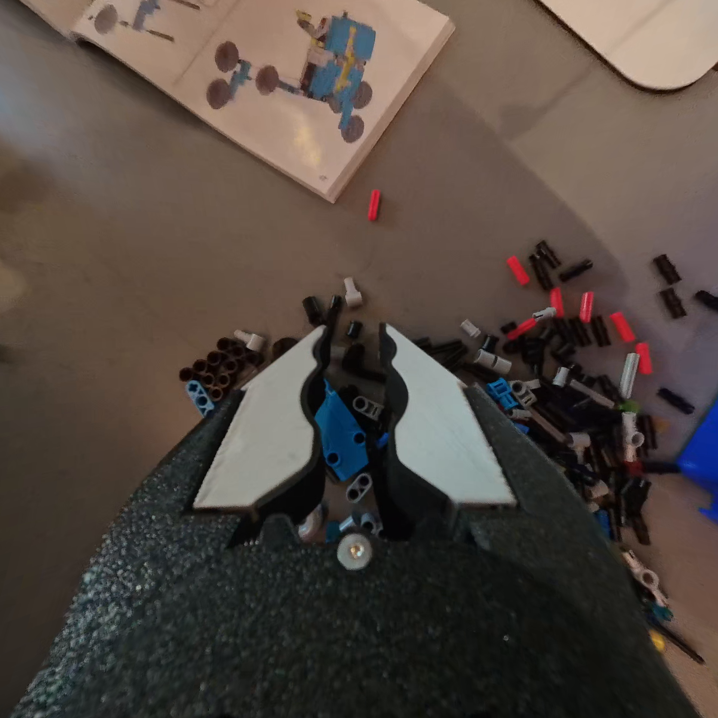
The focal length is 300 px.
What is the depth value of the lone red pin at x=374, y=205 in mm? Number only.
161
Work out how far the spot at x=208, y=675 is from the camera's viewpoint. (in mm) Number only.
39
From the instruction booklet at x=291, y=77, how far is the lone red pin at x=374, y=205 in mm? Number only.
88
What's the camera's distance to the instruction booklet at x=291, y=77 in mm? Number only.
168
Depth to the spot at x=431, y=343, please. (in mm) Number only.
158
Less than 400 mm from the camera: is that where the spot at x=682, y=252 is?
Yes.
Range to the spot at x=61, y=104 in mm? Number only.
172
